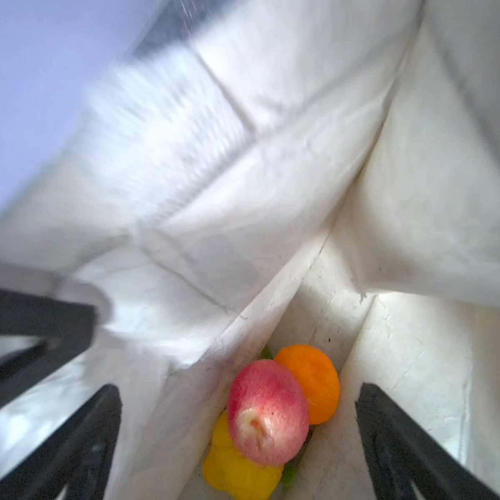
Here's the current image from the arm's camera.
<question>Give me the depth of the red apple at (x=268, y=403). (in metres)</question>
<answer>Roughly 0.189 m.</answer>
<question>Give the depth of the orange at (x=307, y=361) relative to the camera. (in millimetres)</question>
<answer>I'd say 243 mm.</answer>
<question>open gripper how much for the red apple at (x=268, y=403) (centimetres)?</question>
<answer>roughly 5.6 cm</answer>
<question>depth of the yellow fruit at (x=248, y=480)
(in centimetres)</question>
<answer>21.7 cm.</answer>
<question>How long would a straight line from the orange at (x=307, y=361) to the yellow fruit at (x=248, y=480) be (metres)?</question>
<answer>~0.095 m</answer>
